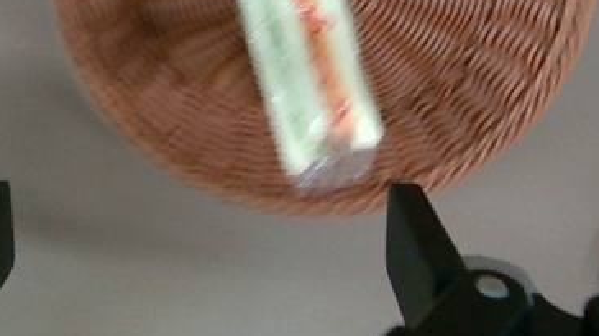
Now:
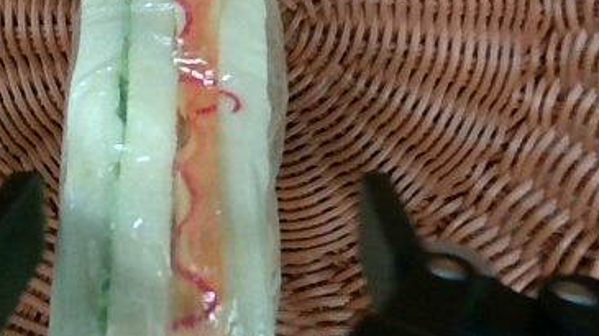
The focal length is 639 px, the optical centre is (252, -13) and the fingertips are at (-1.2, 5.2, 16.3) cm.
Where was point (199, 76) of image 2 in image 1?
[308, 15]
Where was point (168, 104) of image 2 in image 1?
[297, 34]
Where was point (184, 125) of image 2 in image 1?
[308, 41]
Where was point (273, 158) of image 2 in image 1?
[355, 44]
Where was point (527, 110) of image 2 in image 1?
out of view
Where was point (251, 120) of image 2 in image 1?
[340, 30]
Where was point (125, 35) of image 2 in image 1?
[267, 5]
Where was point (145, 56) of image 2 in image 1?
[279, 14]
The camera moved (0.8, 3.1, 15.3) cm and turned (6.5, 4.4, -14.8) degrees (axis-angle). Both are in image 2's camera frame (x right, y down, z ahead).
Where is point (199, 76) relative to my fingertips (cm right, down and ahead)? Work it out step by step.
In image 1: (308, 15)
Lens distortion: small
With the camera's turn undone = (308, 15) rotated by (-6.5, -4.4, 14.8) degrees = (241, 95)
Disparity in x = 241 - 199 = 42 px
Pixels from centre = 241 - 252 = -11 px
Depth = (focal length * move right - pixels from centre * move ahead) / disparity = (639 * 0.8 - (-11) * 15.3) / 42 = (511.2 - (-168.3)) / 42 = 679.5 / 42 = 16.2 cm
Right of the camera = (x - centre x) * depth / focal length = (199 - 252) * 16.2 / 639 = -1.3 cm
Down from the camera = (y - centre y) * depth / focal length = (76 - (-13)) * 16.2 / 639 = 2.3 cm
From the fingertips = (right, down, depth) - fingertips = (-1.3, 2.3, 16.2) - (-1.2, 5.2, 16.3) = (-0.1, -2.9, -0.1) cm
Is that point where the fingertips would close? no
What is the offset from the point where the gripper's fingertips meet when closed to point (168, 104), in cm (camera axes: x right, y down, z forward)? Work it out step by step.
In image 1: (297, 34)
Lens distortion: small
With the camera's turn undone = (297, 34) rotated by (-6.5, -4.4, 14.8) degrees = (226, 111)
Disparity in x = 226 - 168 = 58 px
Pixels from centre = 226 - 252 = -26 px
Depth = (focal length * move right - pixels from centre * move ahead) / disparity = (639 * 0.8 - (-26) * 15.3) / 58 = (511.2 - (-397.8)) / 58 = 909 / 58 = 15.7 cm
Right of the camera = (x - centre x) * depth / focal length = (168 - 252) * 15.7 / 639 = -2.1 cm
Down from the camera = (y - centre y) * depth / focal length = (104 - (-13)) * 15.7 / 639 = 2.9 cm
From the fingertips = (right, down, depth) - fingertips = (-2.1, 2.9, 15.7) - (-1.2, 5.2, 16.3) = (-0.9, -2.3, -0.6) cm
Is that point where the fingertips would close? no
